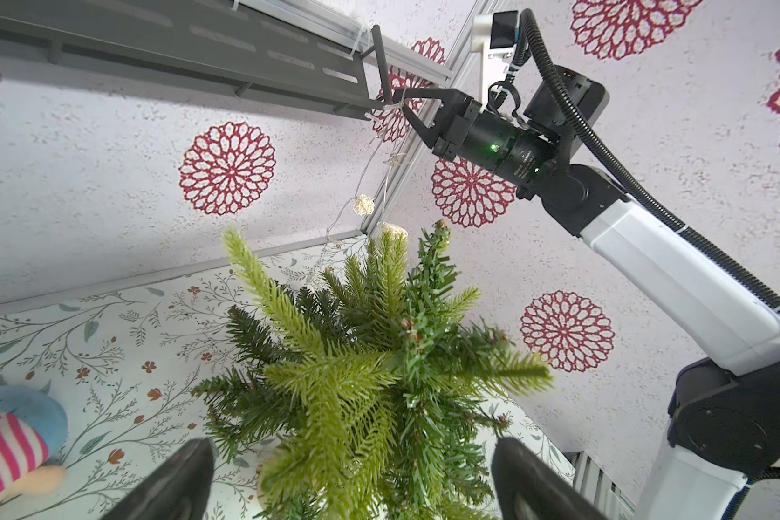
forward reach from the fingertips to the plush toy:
12.9 cm
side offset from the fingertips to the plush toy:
Left 32.1 cm
